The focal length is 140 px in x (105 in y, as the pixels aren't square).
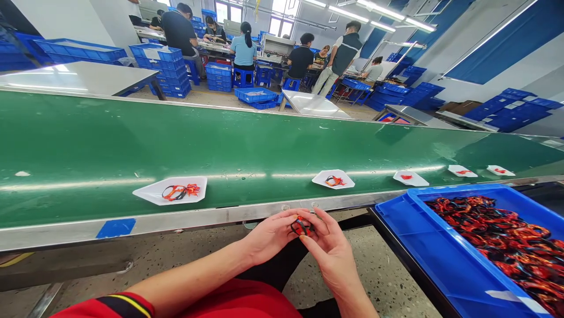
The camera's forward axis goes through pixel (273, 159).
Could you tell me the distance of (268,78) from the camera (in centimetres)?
326.4

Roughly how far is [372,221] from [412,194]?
0.17 metres

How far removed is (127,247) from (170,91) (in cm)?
239.0

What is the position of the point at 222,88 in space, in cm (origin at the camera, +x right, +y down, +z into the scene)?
(-89.9, -166.4, 242.0)

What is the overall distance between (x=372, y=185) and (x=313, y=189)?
210 millimetres

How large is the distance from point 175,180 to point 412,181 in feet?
2.50

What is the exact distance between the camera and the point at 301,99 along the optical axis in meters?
3.15

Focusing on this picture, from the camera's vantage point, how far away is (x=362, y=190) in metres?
0.44

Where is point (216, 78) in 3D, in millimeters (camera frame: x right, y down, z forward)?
(-958, -1818, 2317)

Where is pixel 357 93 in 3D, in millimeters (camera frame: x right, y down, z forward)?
(2286, -2392, 3738)

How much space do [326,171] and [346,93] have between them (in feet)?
14.54

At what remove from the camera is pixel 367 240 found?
101.6 cm

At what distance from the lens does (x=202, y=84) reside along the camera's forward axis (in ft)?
8.54

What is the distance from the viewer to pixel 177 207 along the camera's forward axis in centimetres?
30.6

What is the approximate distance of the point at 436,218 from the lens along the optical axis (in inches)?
10.72

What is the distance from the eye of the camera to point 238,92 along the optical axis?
2192 millimetres

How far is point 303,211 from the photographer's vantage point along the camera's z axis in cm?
26.7

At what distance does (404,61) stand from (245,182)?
7319 millimetres
